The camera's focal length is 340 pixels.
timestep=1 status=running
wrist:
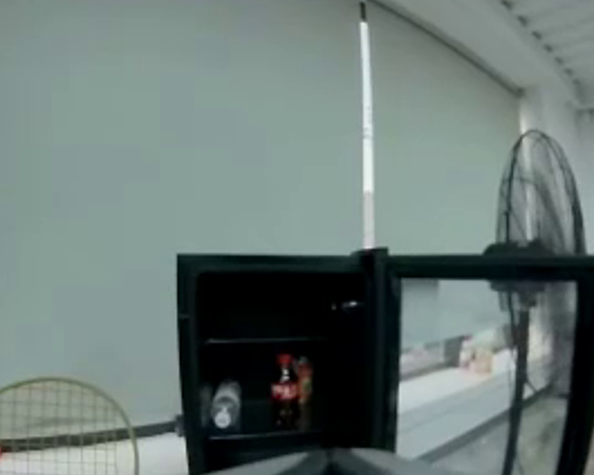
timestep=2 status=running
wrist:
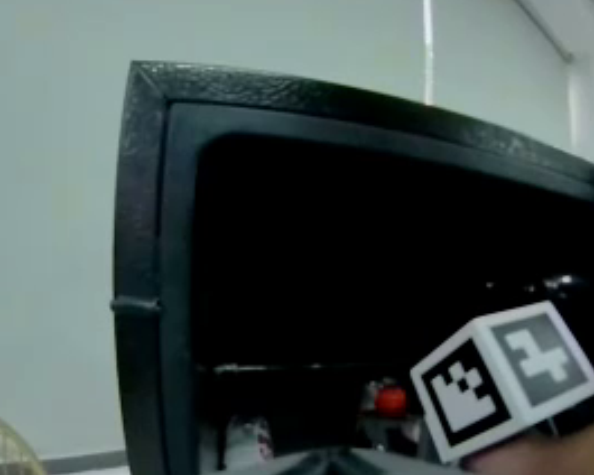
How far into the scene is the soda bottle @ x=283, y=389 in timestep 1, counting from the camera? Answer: About 69.1 cm.
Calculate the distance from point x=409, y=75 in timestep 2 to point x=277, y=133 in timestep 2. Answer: About 113.6 cm.
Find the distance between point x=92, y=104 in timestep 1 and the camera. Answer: Roughly 107.7 cm.
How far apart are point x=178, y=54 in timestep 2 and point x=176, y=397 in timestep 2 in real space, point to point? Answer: 80.1 cm or so.
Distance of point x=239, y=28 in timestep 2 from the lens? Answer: 80.1 cm or so.
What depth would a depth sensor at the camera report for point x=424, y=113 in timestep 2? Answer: 18.0 cm.
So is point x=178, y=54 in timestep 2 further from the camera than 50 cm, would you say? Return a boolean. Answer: True
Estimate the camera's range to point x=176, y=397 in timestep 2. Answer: Around 14.3 cm.
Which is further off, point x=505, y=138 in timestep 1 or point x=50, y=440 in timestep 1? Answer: Point x=505, y=138 in timestep 1.
